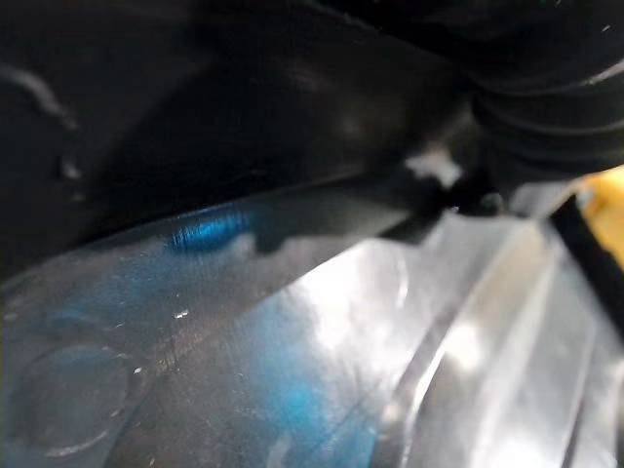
i need the depth for pixel (170, 261)
In cm, please. Leave out the unit.
Answer: 7.0
How far does pixel (175, 357) lie from the point of view of this shot? In cm, please. Leave out the unit.
Answer: 6.6
Give me the range from the camera to pixel (129, 218). In cm, please. Leave out the unit.
Answer: 6.5
what is distance of pixel (97, 249) to the camera
In cm, please. Leave out the unit.
Answer: 6.4
Range to pixel (146, 267)? In cm, please. Leave out the unit.
Answer: 6.8
Compute the depth of pixel (185, 402) in camera coordinates. In cm, please. Leave out the unit.
Answer: 6.4
Estimate the true distance between pixel (185, 402) and pixel (97, 249). In cm, please. Leave out the unit.
Answer: 3.8
Checking: how far is pixel (146, 267) from pixel (198, 90)? In cm, please. Leave out the unit.
Answer: 4.1
